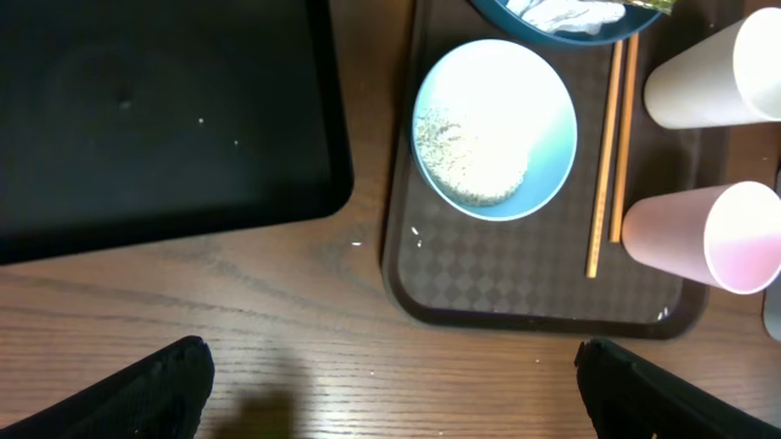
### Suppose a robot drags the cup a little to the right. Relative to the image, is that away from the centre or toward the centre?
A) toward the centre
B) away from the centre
B

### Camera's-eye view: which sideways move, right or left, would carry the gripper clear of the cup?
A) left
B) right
A

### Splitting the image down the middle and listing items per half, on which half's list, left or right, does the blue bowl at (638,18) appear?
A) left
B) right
B

